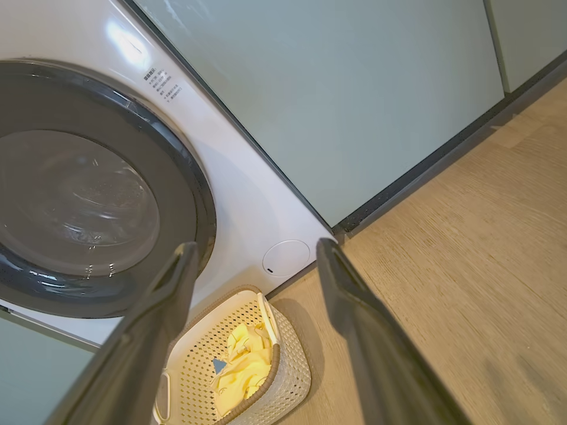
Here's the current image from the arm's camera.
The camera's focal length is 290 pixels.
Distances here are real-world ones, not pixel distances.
Measured point to point, the point at (463, 353) and the point at (376, 80) are 445 mm apart.
From the point at (396, 223) to the point at (154, 131) it is 523 mm.
The point at (282, 55) lies at roughly 423 mm from the camera.
